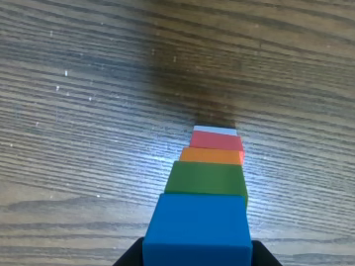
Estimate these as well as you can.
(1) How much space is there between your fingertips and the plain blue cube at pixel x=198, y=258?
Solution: 0.9 in from the fingertips.
